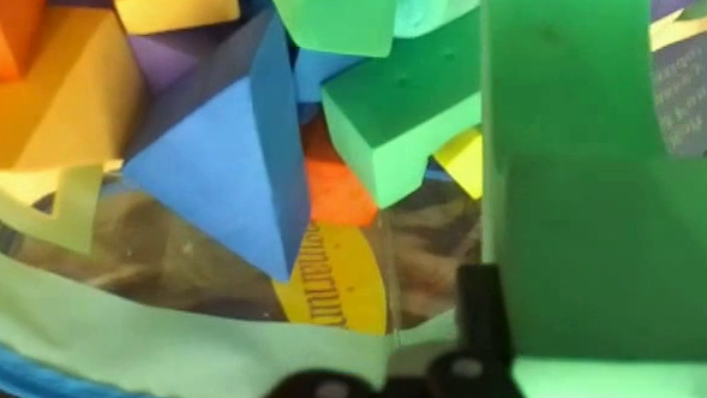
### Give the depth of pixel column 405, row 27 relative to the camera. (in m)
0.312

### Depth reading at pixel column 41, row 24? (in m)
0.307

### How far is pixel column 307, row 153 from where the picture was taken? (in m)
0.367

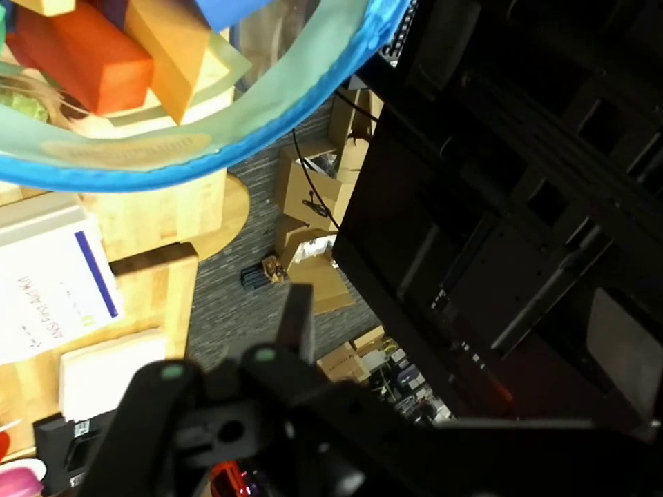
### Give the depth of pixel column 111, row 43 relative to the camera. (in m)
0.324

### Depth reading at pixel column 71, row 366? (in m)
0.828

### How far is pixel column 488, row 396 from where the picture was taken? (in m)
1.071

